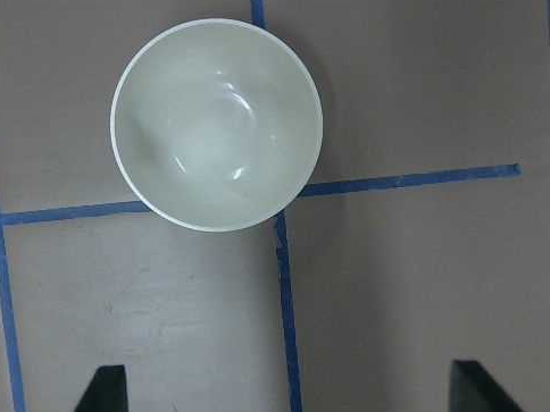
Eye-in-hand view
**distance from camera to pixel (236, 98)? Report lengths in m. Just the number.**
0.439

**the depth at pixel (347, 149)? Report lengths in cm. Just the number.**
44.7

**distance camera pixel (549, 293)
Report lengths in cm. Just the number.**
47.0

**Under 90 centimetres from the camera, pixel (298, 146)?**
yes

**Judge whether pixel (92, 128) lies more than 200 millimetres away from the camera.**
yes

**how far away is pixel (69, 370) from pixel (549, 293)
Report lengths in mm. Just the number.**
418

